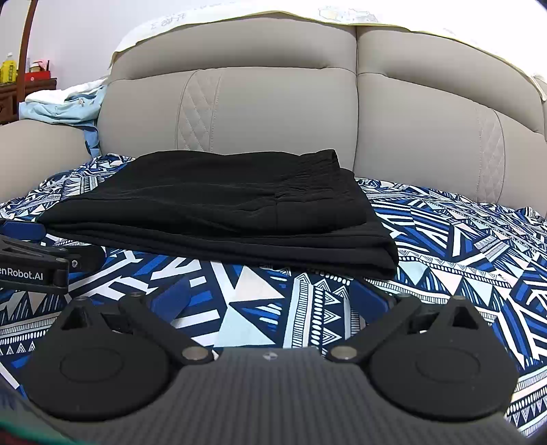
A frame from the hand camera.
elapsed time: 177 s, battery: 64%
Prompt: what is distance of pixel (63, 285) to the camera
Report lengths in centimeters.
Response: About 9.8 centimetres

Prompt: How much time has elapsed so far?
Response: 177 s

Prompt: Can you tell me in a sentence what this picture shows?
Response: A folded black cloth lies on a blue, black and white patterned sheet in front of a padded grey headboard, with dark gripper parts in the foreground.

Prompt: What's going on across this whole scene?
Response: A bed with a boldly patterned blue, black and white sheet fills most of the view, and a folded black garment or cloth rests on it. Behind it is a light grey padded headboard with a white cloth draped over the top. Black gripper parts reach in along the bottom, and some light blue fabric sits at the upper left.

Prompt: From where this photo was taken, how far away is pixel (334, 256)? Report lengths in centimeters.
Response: About 16.7 centimetres

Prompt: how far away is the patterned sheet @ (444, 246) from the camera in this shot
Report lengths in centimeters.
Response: About 20.1 centimetres

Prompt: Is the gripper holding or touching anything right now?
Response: The gripper doesn't appear to be holding anything.

